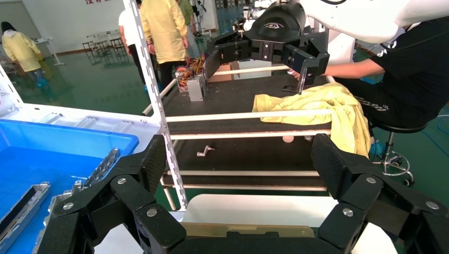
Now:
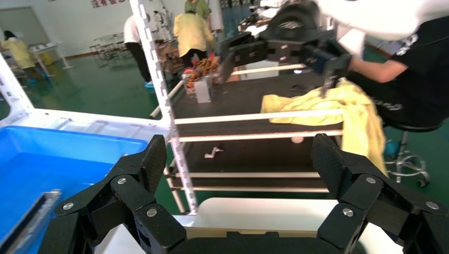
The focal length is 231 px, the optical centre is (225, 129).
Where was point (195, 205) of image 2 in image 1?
[185, 201]
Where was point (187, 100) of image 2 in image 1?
[180, 98]
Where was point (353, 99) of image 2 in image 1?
[341, 99]
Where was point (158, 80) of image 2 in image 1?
[148, 77]
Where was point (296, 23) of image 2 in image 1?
[279, 23]
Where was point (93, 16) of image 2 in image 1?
[86, 12]
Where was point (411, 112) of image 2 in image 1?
[397, 113]
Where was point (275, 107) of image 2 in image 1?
[266, 107]
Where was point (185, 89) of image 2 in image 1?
[178, 88]
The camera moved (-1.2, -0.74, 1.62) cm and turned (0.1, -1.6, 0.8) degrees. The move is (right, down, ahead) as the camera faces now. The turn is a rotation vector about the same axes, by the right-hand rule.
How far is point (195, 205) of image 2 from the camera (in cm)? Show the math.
In image 1: (185, 201)
Lens distortion: small
Corrected for the turn = (185, 201) rotated by (-0.1, 1.6, -0.8) degrees = (193, 202)
Parallax in y = 202 - 205 = -3 px, too small to triangulate
Depth by eye ≈ 83.5 cm
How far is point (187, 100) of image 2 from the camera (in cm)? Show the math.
In image 1: (180, 98)
Lens distortion: small
Corrected for the turn = (180, 98) rotated by (-0.1, 1.6, -0.8) degrees = (186, 99)
Parallax in x = 186 - 187 = -1 px, too small to triangulate
Depth by eye ≈ 159.0 cm
